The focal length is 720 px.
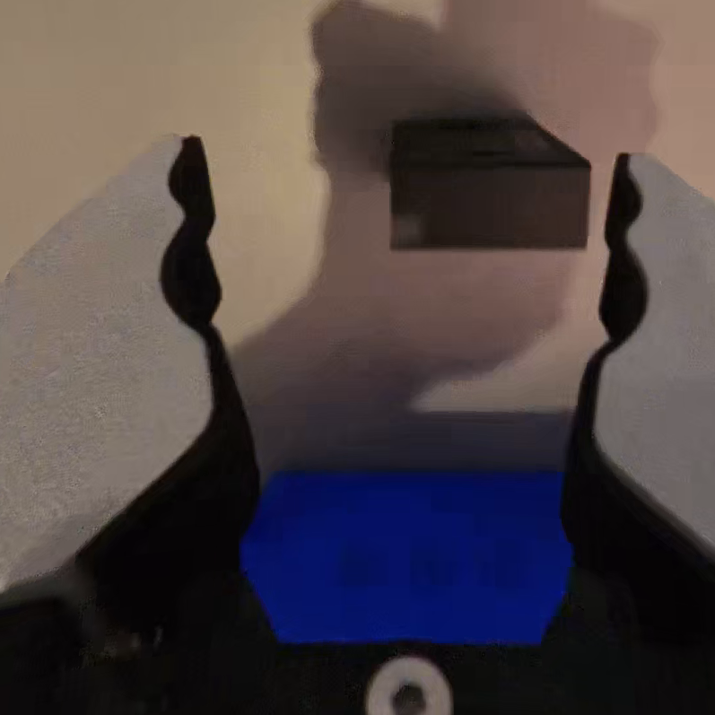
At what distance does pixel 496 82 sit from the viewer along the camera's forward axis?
9.61 inches

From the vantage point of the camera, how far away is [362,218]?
270 mm

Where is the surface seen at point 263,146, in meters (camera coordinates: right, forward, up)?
(-0.034, 0.260, 0.080)

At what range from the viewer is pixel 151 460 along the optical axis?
0.074 metres

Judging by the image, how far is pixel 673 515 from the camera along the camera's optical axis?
0.221 ft

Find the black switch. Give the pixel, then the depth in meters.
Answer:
(490, 196), 0.181 meters

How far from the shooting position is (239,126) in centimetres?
25.7

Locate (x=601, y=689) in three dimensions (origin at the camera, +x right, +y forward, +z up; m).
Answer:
(0.017, 0.055, -0.022)

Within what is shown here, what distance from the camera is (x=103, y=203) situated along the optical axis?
0.106 metres

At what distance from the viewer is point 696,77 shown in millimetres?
239

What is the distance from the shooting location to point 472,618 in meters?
0.233
